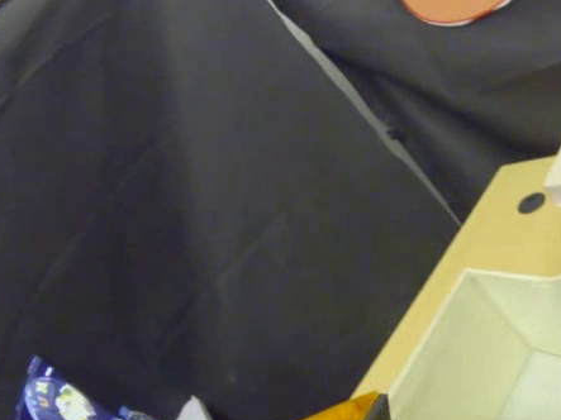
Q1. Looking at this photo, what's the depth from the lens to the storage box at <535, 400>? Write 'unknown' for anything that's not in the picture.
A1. 13 in

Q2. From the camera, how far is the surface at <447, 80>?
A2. 31 in

